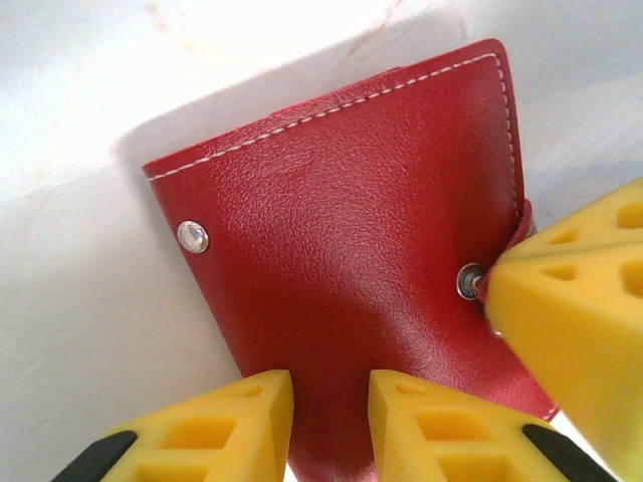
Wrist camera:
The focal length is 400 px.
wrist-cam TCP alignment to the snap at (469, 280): Right: 34 millimetres, up: 22 millimetres
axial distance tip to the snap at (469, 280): 13 millimetres
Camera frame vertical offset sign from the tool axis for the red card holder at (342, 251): Up
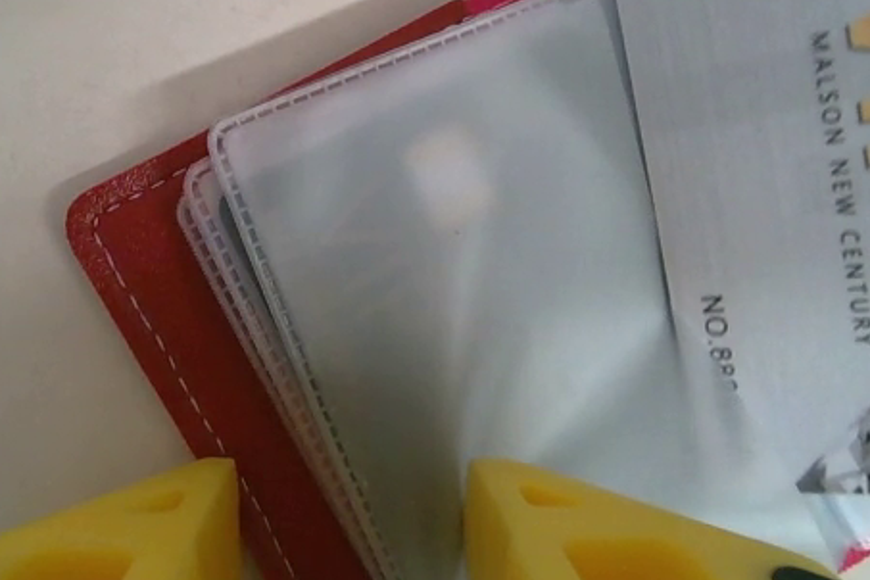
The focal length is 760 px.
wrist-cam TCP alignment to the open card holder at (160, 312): Left: 23 millimetres, up: 22 millimetres
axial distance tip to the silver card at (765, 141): 15 millimetres
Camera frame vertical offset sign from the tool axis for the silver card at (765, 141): Up
